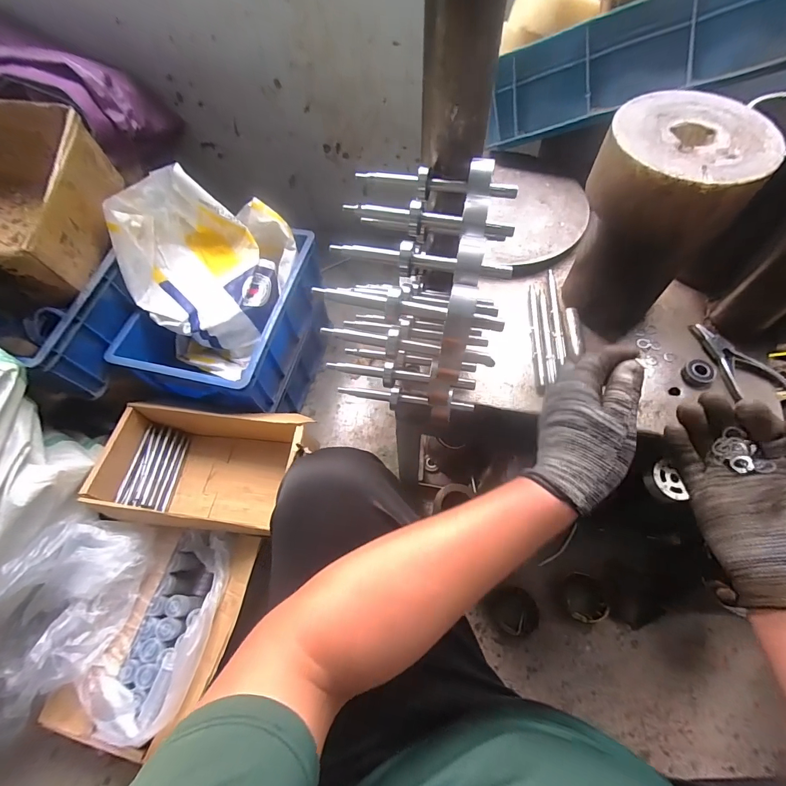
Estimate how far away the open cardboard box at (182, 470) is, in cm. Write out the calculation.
Edge pixels: (77, 498), (313, 422)
Actual span ≈ 47.4 cm
Span in the image = √((313 - 77)² + (498 - 422)²) = 248 px
Focal length ≈ 400 px
Depth = focal length × actual span / span in the image = 400 × 47.4 / 248 = 76.5 cm
